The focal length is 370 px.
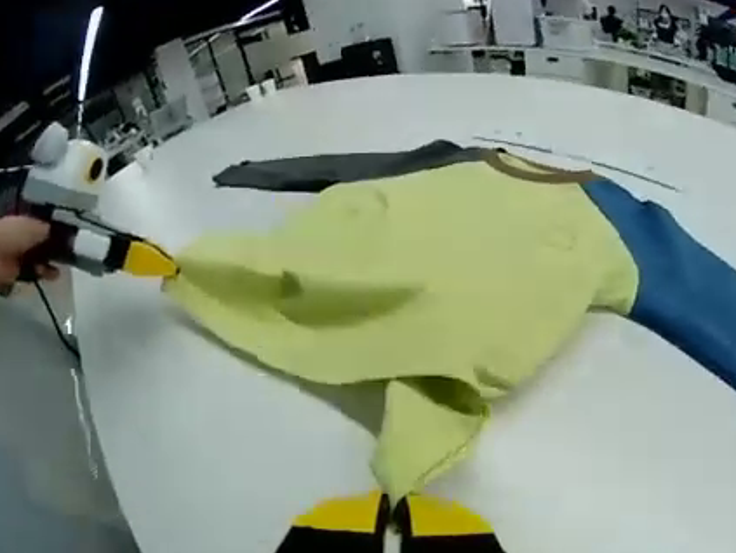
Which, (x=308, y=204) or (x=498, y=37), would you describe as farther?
(x=498, y=37)

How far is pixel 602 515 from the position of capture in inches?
4.53

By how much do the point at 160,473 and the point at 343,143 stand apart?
0.541 meters

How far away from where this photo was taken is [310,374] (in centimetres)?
21.8

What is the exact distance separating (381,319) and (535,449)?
12.2 centimetres

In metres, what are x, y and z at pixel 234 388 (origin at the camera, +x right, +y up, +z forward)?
(-0.092, -0.074, 0.230)

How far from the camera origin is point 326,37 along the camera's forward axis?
9.097 ft

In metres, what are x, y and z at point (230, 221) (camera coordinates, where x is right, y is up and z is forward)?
(-0.177, 0.074, 0.448)

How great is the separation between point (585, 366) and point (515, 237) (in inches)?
4.99

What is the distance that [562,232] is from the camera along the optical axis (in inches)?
10.75

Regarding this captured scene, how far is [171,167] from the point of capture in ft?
2.890

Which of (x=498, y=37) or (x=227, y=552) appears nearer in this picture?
(x=227, y=552)

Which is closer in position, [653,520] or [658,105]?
[653,520]

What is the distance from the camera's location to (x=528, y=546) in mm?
116

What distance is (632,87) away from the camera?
10.600ft

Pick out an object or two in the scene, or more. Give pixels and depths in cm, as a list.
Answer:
- white table (648, 466): 12.4 cm
- dark grey sleeve (315, 169): 50.0 cm
- sweatshirt (421, 282): 24.4 cm

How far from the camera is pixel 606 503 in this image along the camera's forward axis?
0.391 ft

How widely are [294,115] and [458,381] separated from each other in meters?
0.912
